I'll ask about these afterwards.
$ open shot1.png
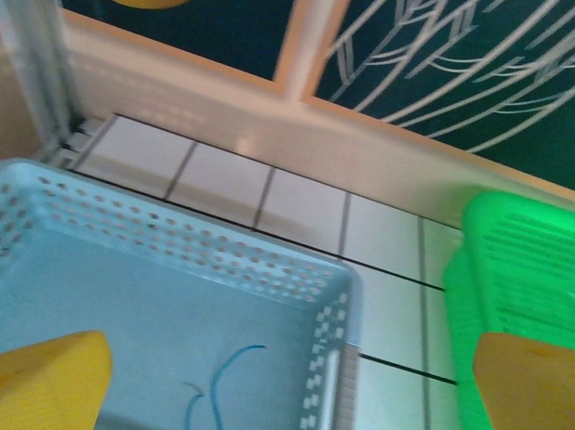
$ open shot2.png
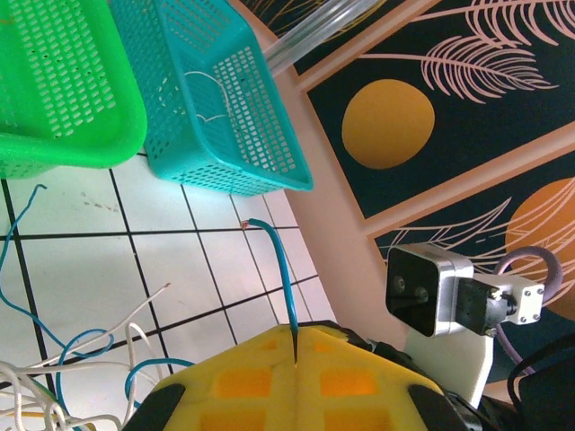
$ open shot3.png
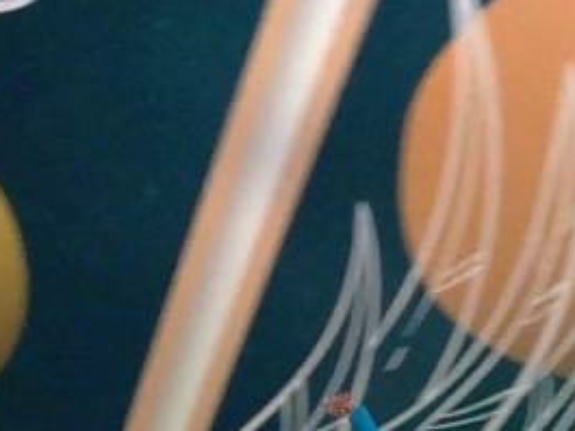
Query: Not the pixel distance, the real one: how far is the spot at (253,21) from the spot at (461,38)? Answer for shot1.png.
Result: around 0.179 metres
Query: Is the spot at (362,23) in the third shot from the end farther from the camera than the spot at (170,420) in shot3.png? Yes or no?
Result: no
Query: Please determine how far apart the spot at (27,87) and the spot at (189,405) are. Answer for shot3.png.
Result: around 0.183 metres
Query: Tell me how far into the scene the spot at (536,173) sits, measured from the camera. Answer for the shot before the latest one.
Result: around 0.583 metres
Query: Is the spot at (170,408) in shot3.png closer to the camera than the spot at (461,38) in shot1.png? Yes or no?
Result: no
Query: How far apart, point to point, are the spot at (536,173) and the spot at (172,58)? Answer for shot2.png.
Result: around 0.583 metres
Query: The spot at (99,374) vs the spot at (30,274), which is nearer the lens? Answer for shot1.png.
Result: the spot at (99,374)
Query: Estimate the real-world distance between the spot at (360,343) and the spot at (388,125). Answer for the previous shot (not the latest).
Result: around 0.574 metres
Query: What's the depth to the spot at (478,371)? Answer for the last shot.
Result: around 0.438 metres
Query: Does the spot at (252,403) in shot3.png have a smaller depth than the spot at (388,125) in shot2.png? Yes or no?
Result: yes
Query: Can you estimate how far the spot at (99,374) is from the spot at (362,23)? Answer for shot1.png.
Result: around 0.320 metres
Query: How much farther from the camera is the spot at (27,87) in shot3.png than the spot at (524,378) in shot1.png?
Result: 0.336 metres
